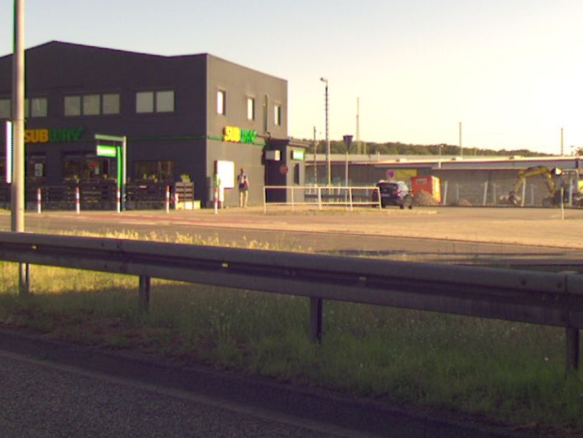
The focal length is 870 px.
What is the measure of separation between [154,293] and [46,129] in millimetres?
38060

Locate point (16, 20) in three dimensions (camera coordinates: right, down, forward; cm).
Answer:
(-426, -298, 1330)

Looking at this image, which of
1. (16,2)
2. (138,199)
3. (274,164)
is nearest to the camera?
(16,2)

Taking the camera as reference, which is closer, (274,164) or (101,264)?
(101,264)

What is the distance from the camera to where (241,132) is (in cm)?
4557

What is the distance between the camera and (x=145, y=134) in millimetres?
43082

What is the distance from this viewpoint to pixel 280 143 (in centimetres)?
4853

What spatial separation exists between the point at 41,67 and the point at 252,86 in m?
11.2

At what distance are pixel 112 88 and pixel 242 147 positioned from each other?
24.1 feet

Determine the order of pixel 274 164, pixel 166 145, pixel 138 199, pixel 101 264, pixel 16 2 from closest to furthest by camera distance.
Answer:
pixel 101 264
pixel 16 2
pixel 138 199
pixel 166 145
pixel 274 164

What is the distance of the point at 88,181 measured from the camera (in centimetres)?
5057

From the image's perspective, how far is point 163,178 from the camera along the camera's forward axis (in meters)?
47.8

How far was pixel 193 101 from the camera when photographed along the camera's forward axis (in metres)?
42.2

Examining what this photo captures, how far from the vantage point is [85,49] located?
4453cm

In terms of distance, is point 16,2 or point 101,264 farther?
point 16,2

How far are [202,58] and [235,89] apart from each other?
3.53 meters

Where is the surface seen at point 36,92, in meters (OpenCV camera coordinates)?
(-13.45, -6.45, 45.41)

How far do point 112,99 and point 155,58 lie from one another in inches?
127

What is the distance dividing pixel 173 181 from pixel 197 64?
719 centimetres

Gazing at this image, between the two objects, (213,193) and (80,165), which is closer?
(213,193)

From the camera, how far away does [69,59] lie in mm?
44808

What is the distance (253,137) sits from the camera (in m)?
46.8

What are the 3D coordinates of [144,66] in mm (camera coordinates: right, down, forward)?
(-7372, -7413, 43119)
